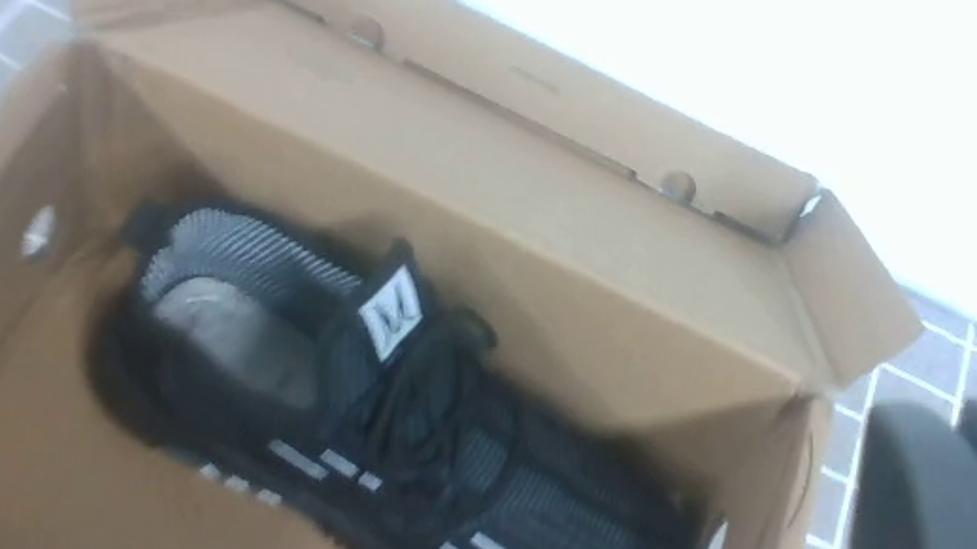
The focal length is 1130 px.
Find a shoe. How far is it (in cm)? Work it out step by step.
Location: (314, 378)
Edges: (332, 536), (469, 311)
Size in the image = √((469 - 332)² + (536 - 311)²) = 263 px
True size ≈ 10.5 cm
Distance = focal length × true size / size in the image = 1130 × 10.5 / 263 = 45.1 cm
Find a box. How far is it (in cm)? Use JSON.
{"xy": [670, 283], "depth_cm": 46.8}
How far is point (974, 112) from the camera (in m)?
0.568
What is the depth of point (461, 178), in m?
0.470
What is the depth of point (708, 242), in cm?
55.1
